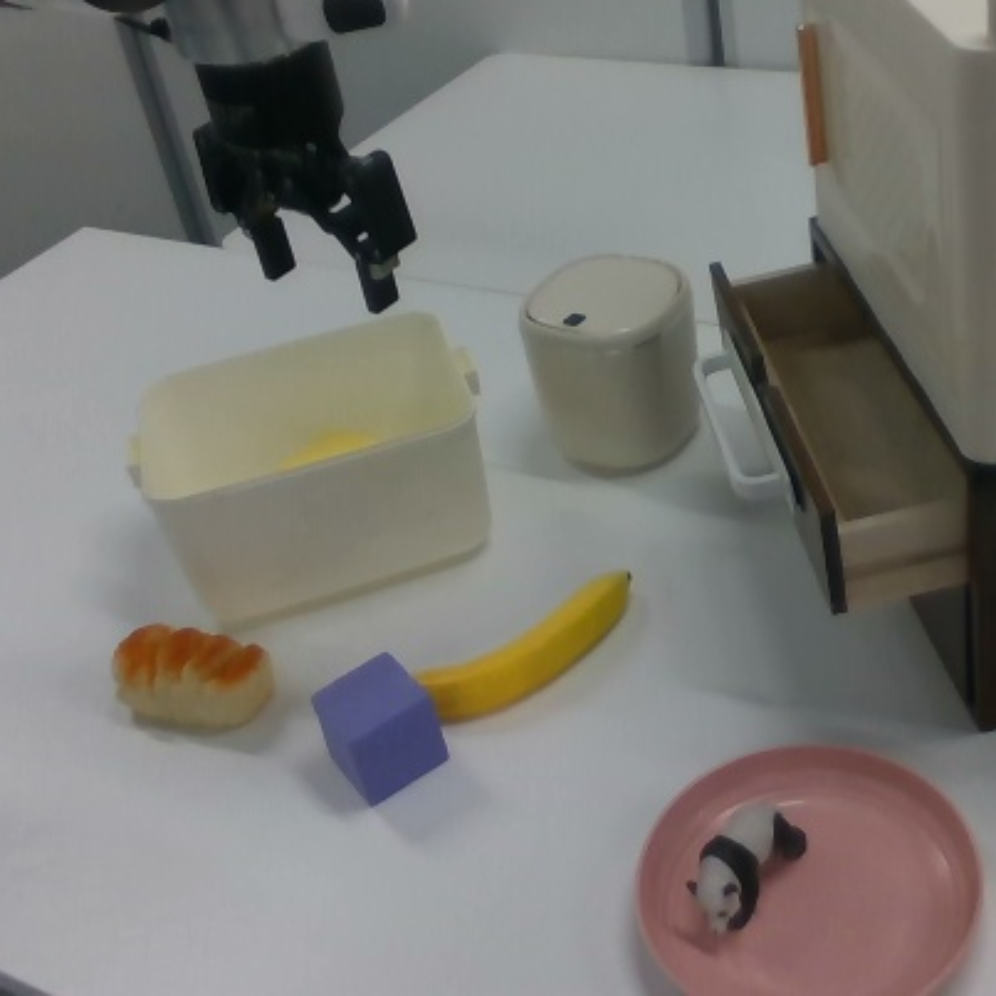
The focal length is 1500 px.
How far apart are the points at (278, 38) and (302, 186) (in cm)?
9.6
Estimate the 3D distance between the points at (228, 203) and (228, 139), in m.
0.093
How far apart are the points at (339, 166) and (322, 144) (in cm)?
1.6
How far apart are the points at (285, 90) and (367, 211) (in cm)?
8.0
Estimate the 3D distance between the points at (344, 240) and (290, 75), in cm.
10.4
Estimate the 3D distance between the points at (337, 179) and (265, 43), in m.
0.101
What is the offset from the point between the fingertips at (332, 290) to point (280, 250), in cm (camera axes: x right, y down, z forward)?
-3.6, -2.6, 1.5
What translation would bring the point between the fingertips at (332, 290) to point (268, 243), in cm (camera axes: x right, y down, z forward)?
-4.2, -3.0, 0.5
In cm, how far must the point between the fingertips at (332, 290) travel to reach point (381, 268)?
6.4
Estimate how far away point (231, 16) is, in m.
0.793
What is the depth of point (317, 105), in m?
0.846
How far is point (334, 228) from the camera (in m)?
0.876
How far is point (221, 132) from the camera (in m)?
0.853
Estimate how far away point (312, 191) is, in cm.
87.5
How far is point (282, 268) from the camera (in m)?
0.963
